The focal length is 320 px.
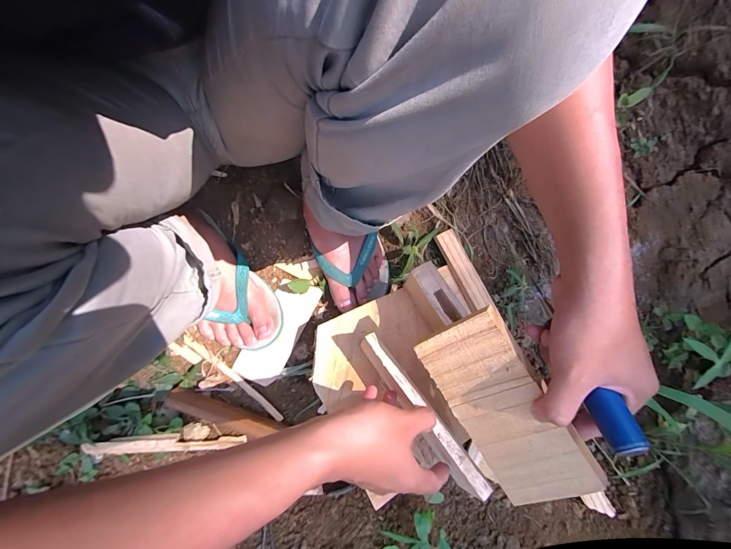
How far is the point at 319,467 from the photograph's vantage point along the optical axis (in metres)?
0.215

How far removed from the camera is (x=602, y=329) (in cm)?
22.4

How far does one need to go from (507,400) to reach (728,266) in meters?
0.562

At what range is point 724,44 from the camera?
0.465 m

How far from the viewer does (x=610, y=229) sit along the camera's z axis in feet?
0.729

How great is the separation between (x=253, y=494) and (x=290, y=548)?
278 millimetres

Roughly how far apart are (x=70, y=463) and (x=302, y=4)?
1.943 feet

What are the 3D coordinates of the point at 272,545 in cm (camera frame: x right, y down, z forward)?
(-11.0, 32.0, 38.2)

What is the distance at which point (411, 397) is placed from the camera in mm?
335

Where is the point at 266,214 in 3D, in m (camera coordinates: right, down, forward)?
(-0.161, -0.097, 0.525)

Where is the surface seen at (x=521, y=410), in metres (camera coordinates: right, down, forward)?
(0.132, 0.114, 0.272)

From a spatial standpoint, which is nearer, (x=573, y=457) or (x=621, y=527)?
(x=573, y=457)

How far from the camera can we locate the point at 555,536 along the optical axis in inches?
18.25

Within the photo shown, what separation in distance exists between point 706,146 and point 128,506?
819mm

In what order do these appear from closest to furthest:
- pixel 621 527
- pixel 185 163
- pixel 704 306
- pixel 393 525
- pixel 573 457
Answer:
1. pixel 573 457
2. pixel 185 163
3. pixel 393 525
4. pixel 621 527
5. pixel 704 306

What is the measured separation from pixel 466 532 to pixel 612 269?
16.47 inches

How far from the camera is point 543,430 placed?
10.44 inches

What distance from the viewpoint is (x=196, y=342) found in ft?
1.587

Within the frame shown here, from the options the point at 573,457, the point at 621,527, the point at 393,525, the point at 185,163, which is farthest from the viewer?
the point at 621,527

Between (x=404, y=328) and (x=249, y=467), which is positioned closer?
(x=249, y=467)

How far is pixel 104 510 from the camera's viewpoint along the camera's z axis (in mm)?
147

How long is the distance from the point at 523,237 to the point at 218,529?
56.0 centimetres

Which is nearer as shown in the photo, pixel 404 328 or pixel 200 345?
pixel 404 328
